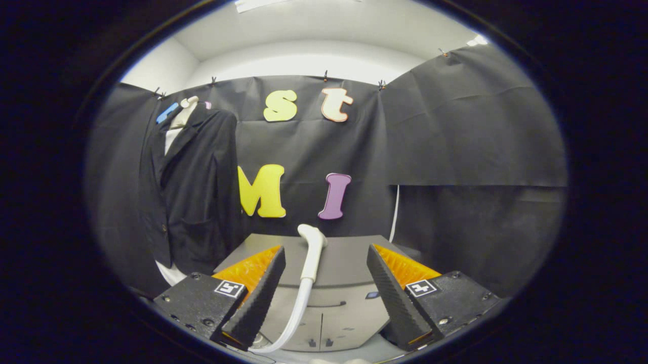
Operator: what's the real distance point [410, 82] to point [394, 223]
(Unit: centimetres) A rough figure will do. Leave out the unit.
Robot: 91
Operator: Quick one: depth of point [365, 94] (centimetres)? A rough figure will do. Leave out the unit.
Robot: 89
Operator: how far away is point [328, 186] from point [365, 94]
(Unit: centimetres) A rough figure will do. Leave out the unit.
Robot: 72
